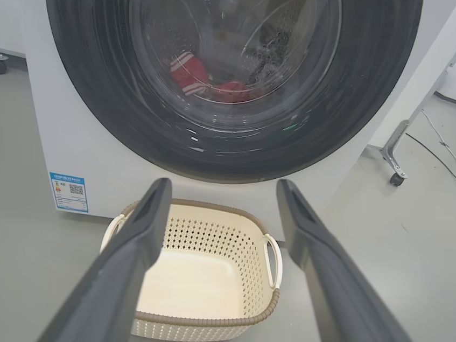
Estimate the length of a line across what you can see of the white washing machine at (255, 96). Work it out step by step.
Actual span ≈ 52.9 cm
Opposite edges: (33, 96), (387, 96)
Span in pixels = 387 - 33 = 354 px
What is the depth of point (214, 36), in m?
0.424
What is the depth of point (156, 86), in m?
0.403
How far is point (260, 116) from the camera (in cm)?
44.7
